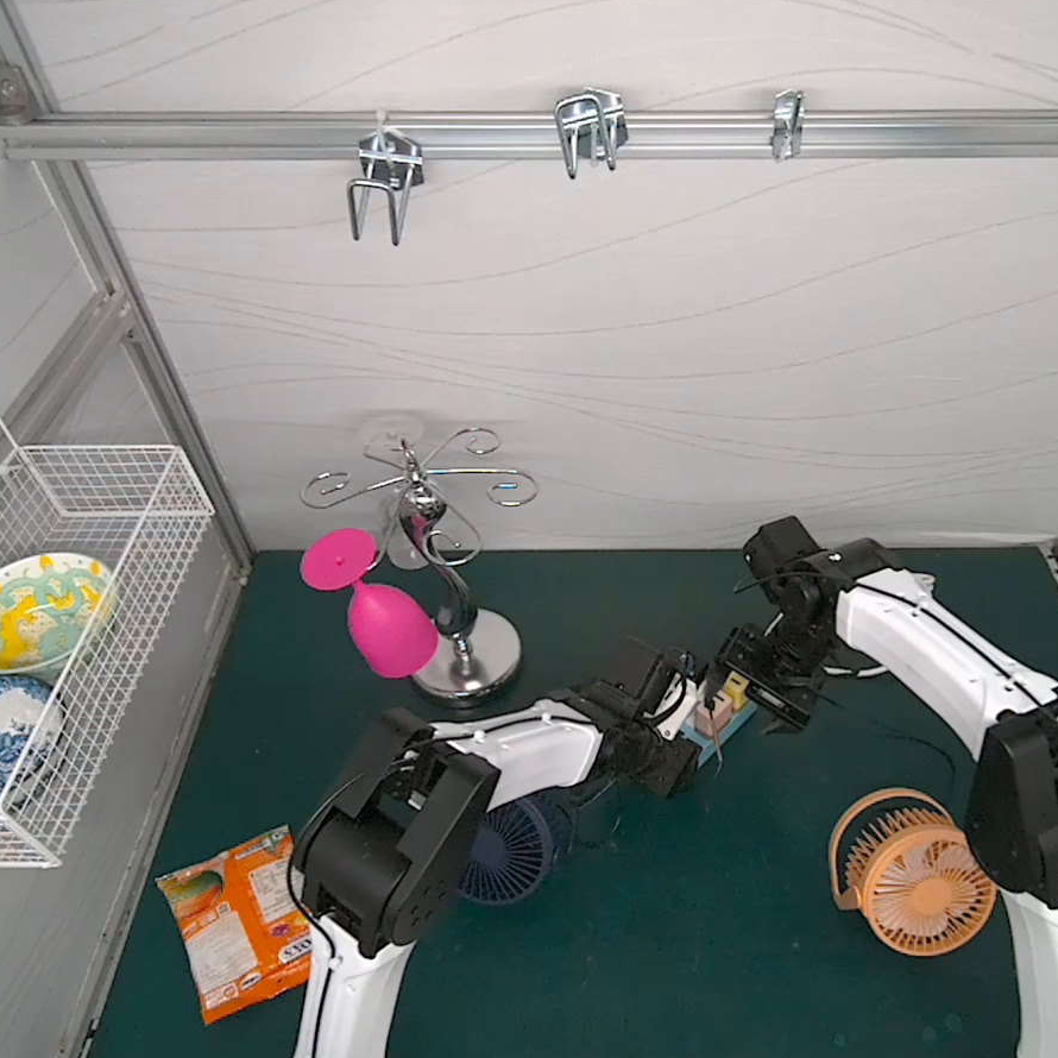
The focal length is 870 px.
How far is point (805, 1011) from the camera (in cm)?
83.8
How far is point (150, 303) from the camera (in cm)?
98.0
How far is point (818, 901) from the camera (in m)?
0.916
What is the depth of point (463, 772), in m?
0.553
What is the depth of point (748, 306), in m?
0.996
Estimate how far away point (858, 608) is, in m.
0.685
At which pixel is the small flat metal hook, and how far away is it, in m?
(788, 127), 0.803 m
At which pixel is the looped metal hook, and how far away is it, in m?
(592, 126), 0.782 m
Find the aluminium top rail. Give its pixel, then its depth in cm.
(23, 130), 78.4 cm
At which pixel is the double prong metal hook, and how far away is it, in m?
(392, 161), 0.803 m
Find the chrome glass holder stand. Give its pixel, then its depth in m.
(476, 653), 1.119 m
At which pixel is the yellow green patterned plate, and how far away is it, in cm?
(13, 617), 70.8 cm
